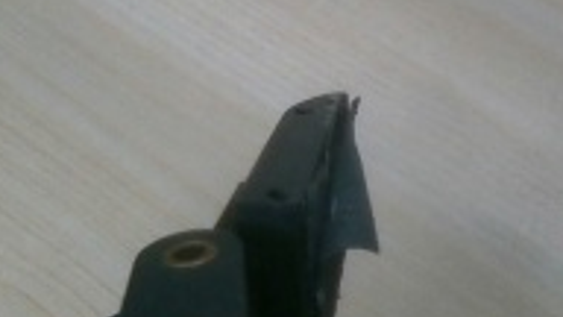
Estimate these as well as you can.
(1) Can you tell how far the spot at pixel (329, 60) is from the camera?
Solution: Seen from the camera, the spot at pixel (329, 60) lies at a depth of 6 inches.
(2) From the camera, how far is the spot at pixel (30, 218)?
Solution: Along the camera's viewing axis, the spot at pixel (30, 218) is 7 inches out.
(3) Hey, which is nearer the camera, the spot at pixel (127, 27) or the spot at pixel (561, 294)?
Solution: Measured from the camera, the closer of the spot at pixel (127, 27) and the spot at pixel (561, 294) is the spot at pixel (561, 294).
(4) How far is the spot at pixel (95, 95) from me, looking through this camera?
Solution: In this image, the depth of the spot at pixel (95, 95) is roughly 7 inches.
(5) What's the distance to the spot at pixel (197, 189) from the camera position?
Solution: The spot at pixel (197, 189) is at a depth of 6 inches.
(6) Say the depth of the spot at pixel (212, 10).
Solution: Seen from the camera, the spot at pixel (212, 10) lies at a depth of 7 inches.
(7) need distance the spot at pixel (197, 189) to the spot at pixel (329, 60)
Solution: The estimated distance from the spot at pixel (329, 60) to the spot at pixel (197, 189) is 2 inches.
